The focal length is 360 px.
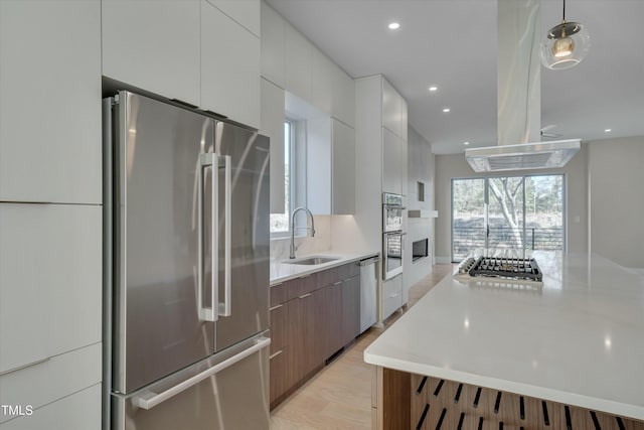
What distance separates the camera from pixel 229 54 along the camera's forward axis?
176cm

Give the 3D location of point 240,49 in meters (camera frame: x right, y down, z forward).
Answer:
(-0.41, -0.84, 1.84)

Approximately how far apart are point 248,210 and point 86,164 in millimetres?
744

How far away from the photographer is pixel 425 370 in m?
0.97

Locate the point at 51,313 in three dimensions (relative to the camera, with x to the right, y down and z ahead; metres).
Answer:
(-0.80, 0.29, 1.07)

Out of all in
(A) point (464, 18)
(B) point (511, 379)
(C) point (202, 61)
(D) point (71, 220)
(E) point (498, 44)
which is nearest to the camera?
(B) point (511, 379)

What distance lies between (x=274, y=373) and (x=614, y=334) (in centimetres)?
178

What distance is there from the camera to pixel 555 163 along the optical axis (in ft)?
7.96

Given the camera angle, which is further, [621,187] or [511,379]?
[621,187]

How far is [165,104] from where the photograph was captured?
1.37 metres

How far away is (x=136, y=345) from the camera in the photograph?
1.26 meters

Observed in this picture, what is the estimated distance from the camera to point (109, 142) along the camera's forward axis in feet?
4.06

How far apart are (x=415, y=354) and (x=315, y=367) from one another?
1.94 m

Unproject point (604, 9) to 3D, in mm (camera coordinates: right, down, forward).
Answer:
(2140, -1556, 2729)

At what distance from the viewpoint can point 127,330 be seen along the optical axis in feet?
4.03

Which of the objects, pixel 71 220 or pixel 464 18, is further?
pixel 464 18

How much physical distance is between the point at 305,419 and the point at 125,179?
1797 mm

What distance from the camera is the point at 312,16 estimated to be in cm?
281

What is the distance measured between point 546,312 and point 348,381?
170 cm

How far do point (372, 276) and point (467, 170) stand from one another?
6.31 metres

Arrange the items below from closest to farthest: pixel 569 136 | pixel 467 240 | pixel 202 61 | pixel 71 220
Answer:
pixel 71 220 → pixel 202 61 → pixel 569 136 → pixel 467 240

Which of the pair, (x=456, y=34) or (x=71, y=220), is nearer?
(x=71, y=220)

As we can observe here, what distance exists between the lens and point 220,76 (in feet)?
5.58
